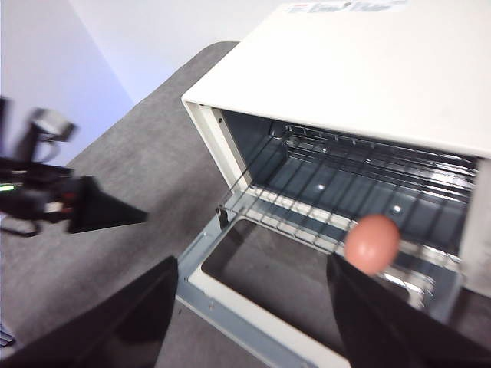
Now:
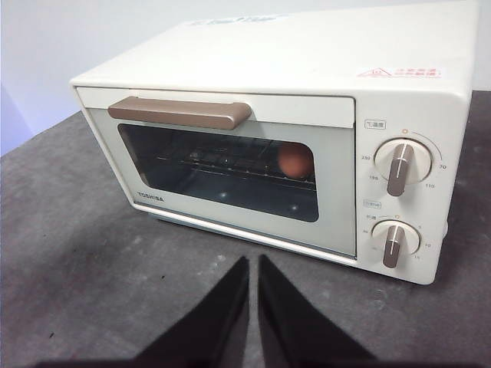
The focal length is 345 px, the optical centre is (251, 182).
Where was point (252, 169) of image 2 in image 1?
[349, 161]
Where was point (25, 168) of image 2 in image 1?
[132, 142]
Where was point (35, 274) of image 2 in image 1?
[158, 252]
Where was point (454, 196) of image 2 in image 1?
out of view
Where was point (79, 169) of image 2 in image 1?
[179, 145]
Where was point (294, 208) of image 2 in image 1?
[395, 209]
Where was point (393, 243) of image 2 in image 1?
out of view
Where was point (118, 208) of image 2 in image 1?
[219, 191]
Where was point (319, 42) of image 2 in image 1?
[444, 58]
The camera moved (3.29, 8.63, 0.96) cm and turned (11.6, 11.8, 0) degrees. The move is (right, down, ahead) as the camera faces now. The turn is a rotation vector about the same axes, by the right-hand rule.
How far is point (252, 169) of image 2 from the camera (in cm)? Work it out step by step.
In image 1: (349, 161)
Lens distortion: small
Without the rotation = (349, 161) rotated by (-11.6, -11.8, 0) degrees = (276, 231)
Shift in y = 231 - 169 = 62 px
Pixels from centre = 231 - 182 = 49 px
Depth = (focal length · move down - pixels from centre · move ahead) / shift = (345 · 8.63 - 49 · 0.96) / 62 = (2977.35 - 47.04) / 62 = 2930.31 / 62 = 47.3 cm
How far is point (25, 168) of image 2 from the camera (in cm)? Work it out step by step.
In image 1: (132, 142)
Lens distortion: small
Without the rotation = (132, 142) rotated by (-11.6, -11.8, 0) degrees = (45, 212)
Shift in y = 212 - 168 = 44 px
Pixels from centre = 212 - 182 = 30 px
Depth = (focal length · move down - pixels from centre · move ahead) / shift = (345 · 8.63 - 30 · 0.96) / 44 = (2977.35 - 28.8) / 44 = 2948.55 / 44 = 67.0 cm
